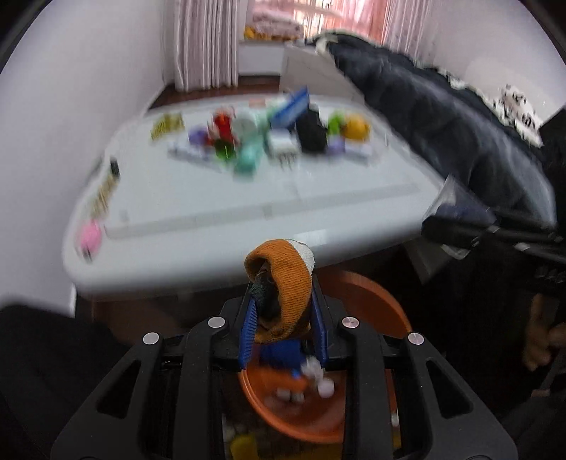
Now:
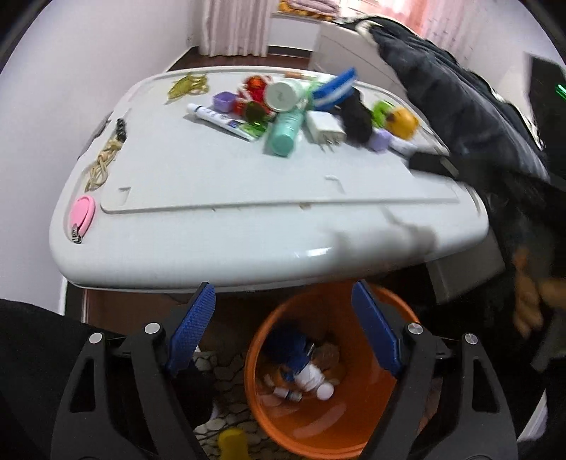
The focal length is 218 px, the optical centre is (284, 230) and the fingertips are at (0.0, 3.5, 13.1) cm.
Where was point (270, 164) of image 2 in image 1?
[239, 183]
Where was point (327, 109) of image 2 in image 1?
[284, 130]
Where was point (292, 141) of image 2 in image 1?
[254, 162]
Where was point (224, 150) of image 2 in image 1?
[201, 175]
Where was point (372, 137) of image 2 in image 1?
[326, 147]
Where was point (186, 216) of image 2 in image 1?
[174, 232]
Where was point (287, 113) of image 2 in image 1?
[250, 138]
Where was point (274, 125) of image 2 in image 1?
[240, 149]
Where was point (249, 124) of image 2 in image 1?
[220, 152]
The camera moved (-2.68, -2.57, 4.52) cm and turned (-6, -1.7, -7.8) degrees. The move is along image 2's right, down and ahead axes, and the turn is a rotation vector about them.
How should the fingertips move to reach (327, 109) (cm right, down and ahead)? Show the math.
In image 1: (284, 130)
Lens distortion: too large to triangulate
Depth ≈ 27.8 cm
Right of the camera ≈ 6.3 cm
Down from the camera ≈ -17.5 cm
Offset = (right, down, depth) − fingertips = (6.3, -17.5, 27.8) − (0.0, 3.5, 13.1) = (6.3, -21.0, 14.7) cm
Between the fingers? no
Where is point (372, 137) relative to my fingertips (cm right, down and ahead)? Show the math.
In image 1: (326, 147)
Lens distortion: too large to triangulate
Depth ≈ 27.7 cm
Right of the camera ≈ 12.7 cm
Down from the camera ≈ -13.4 cm
Offset = (right, down, depth) − fingertips = (12.7, -13.4, 27.7) − (0.0, 3.5, 13.1) = (12.7, -16.9, 14.6) cm
Between the fingers? no
